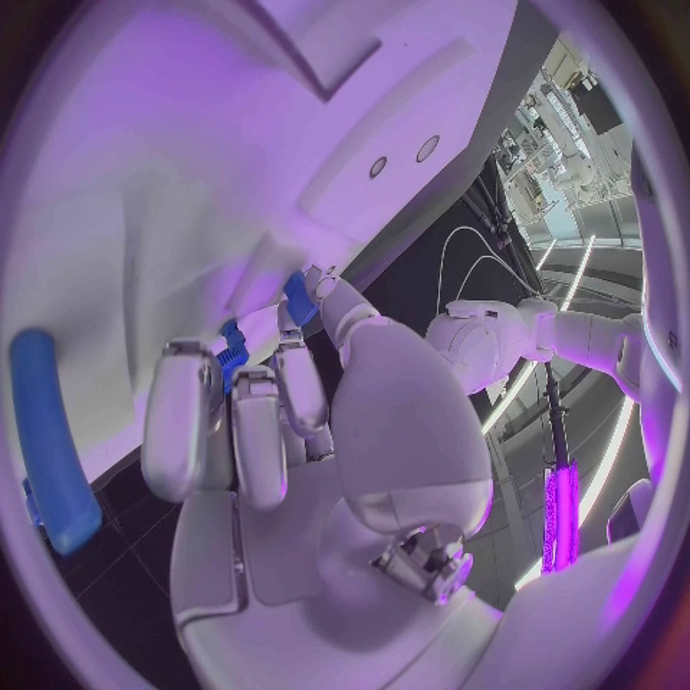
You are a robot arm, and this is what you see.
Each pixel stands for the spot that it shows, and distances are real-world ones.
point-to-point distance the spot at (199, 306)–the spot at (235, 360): 3.1 in
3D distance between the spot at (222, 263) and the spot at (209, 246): 0.6 in
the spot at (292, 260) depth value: 4.9 in
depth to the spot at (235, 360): 6.3 in
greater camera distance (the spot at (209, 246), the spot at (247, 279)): the spot at (247, 279)
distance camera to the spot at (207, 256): 2.7 in
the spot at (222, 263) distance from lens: 3.1 in
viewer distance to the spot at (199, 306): 3.4 in
